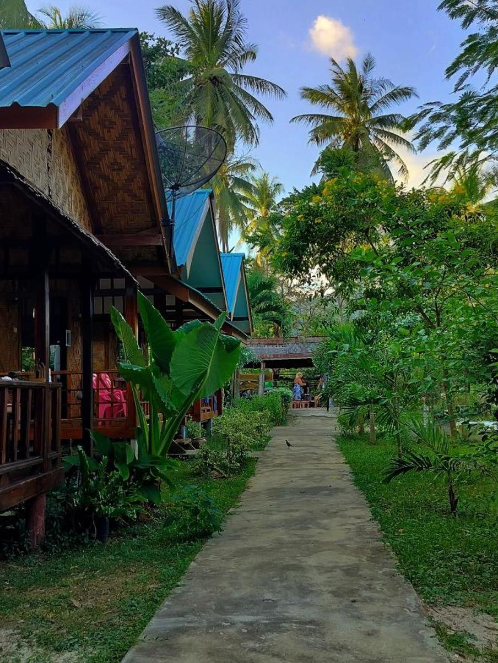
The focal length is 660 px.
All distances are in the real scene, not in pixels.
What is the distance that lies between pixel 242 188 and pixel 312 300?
9.14 m

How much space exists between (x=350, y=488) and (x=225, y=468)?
8.54ft

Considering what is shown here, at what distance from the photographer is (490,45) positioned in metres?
8.88

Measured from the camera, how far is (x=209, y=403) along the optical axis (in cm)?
1877

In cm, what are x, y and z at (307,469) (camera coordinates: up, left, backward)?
(-253, -107, -1205)

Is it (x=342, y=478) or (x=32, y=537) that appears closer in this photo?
(x=32, y=537)

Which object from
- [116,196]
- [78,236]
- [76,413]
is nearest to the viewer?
[78,236]

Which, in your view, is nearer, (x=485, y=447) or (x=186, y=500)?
(x=485, y=447)

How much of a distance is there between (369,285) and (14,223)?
5.42 meters

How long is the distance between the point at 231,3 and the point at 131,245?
28291 mm

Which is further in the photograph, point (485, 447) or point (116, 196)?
point (116, 196)

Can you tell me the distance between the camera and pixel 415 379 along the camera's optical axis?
672cm

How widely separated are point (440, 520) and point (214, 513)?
255 centimetres

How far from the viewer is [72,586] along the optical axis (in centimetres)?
529

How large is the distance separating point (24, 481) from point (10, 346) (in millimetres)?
4626

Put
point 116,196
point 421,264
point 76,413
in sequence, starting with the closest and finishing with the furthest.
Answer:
point 421,264
point 116,196
point 76,413

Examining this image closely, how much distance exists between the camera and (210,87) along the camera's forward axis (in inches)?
1297

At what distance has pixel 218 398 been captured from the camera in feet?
65.6

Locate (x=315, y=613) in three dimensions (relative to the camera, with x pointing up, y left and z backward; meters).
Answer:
(-1.87, -0.44, -4.35)

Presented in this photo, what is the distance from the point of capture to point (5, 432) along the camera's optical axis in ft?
18.8

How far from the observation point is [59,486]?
7181 millimetres

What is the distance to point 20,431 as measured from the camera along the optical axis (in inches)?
290

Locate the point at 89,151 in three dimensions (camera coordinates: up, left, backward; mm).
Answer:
(2461, 2173, -9139)
